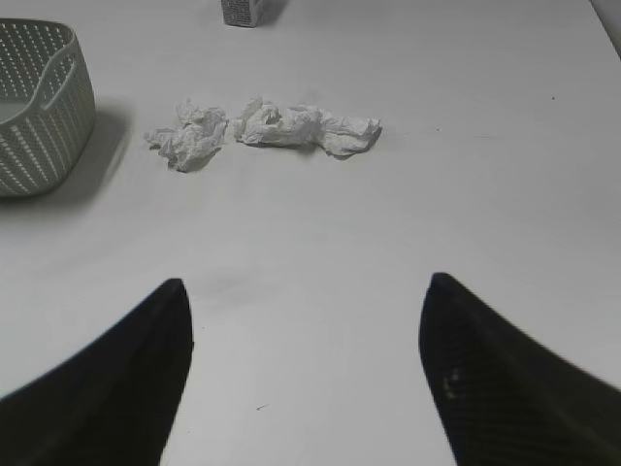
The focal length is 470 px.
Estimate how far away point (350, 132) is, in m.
0.444
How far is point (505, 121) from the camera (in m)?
0.459
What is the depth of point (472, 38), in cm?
55.1
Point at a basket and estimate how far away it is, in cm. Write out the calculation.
Pixel: (46, 89)
Endpoints: (47, 21), (47, 190)
Span in pixels = 190 - 21 = 169 px
Physical span ≈ 15.2 cm
Depth = focal length * physical span / span in pixels = 470 * 15.2 / 169 = 42.3 cm
